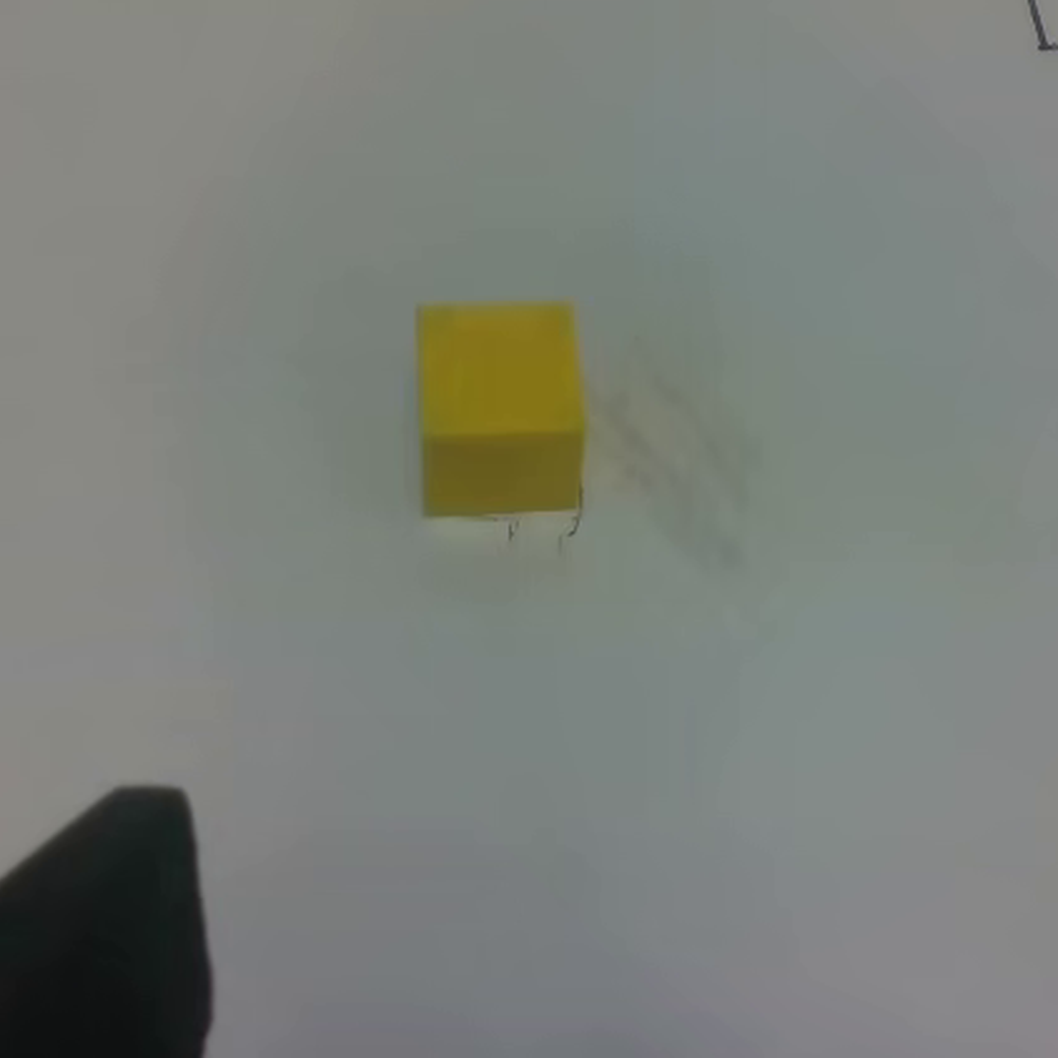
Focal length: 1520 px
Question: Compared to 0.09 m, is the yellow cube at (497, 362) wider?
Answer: Nope.

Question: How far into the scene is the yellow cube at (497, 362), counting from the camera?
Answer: Roughly 36.1 cm.

